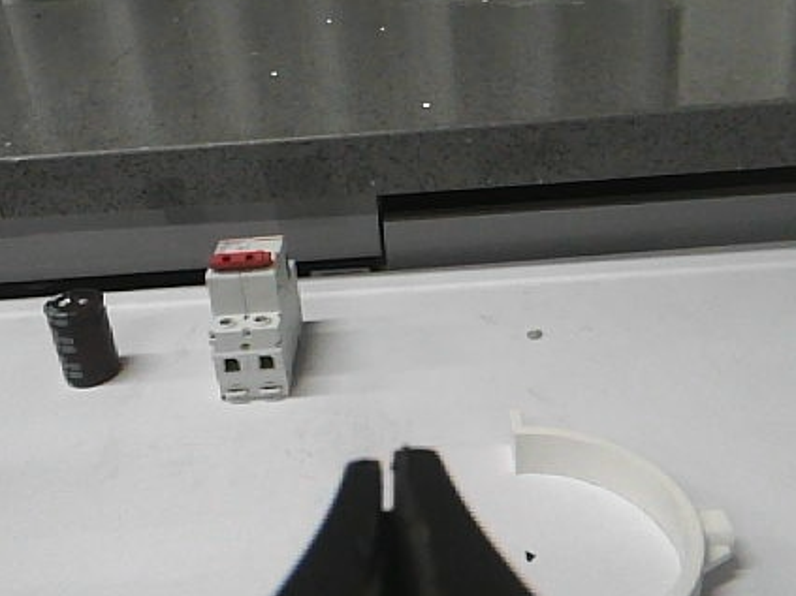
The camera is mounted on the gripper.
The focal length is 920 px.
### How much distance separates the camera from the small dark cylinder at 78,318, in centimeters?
48.1cm

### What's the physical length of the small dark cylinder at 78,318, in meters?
0.052m

